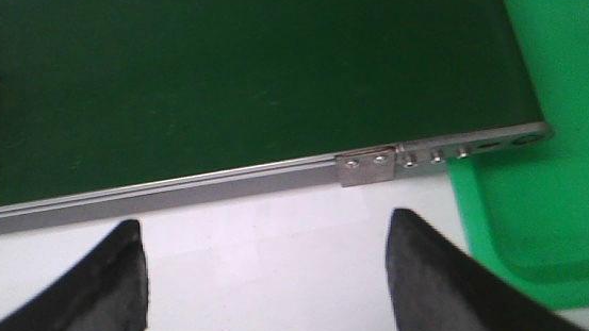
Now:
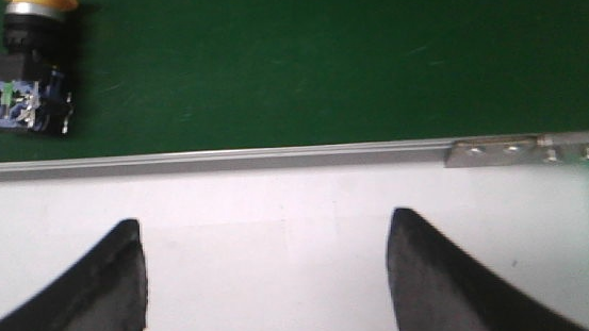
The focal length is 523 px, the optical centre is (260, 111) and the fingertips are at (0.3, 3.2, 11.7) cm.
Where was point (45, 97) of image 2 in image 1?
out of view
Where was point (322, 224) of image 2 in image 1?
[245, 247]
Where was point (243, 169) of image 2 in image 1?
[173, 207]
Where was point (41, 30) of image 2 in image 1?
out of view
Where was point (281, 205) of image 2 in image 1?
[209, 235]
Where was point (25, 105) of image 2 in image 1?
out of view
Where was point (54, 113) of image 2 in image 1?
out of view
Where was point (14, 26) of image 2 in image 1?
out of view
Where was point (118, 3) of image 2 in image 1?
[22, 73]
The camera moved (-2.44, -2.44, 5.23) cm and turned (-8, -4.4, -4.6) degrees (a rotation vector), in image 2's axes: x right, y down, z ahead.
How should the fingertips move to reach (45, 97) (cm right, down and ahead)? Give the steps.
Match in image 1: out of view, so can't triangulate
Estimated depth ≈ 26.4 cm
Right of the camera = (x − centre x) × depth ÷ focal length = (45 − 260) × 26.4 ÷ 523 = -10.9 cm
Down from the camera = (y − centre y) × depth ÷ focal length = (97 − 111) × 26.4 ÷ 523 = -0.7 cm
Offset = (right, down, depth) − fingertips = (-10.9, -0.7, 26.4) − (0.3, 3.2, 11.7) = (-11.2, -3.9, 14.7) cm
Is that point where the fingertips would close? no
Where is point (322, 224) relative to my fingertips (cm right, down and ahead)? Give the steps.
Match in image 1: (245, 247)
Lens distortion: small
Corrected for the turn = (245, 247) rotated by (8, 4.4, 4.6) degrees = (277, 171)
Parallax in y = 171 − 224 = -53 px
Pixels from centre = 171 − 111 = 60 px
Depth = (focal length × move down − pixels from centre × move ahead) ÷ parallax = (523 × (-2.44) − 60 × 5.23) ÷ (-53) = (-1276.12 − 313.8) ÷ (-53) = -1589.92 ÷ (-53) = 30.0 cm
Right of the camera = (x − centre x) × depth ÷ focal length = (322 − 260) × 30.0 ÷ 523 = 3.6 cm
Down from the camera = (y − centre y) × depth ÷ focal length = (224 − 111) × 30.0 ÷ 523 = 6.5 cm
Offset = (right, down, depth) − fingertips = (3.6, 6.5, 30.0) − (0.3, 3.2, 11.7) = (3.3, 3.3, 18.3) cm
Is that point where the fingertips would close? no
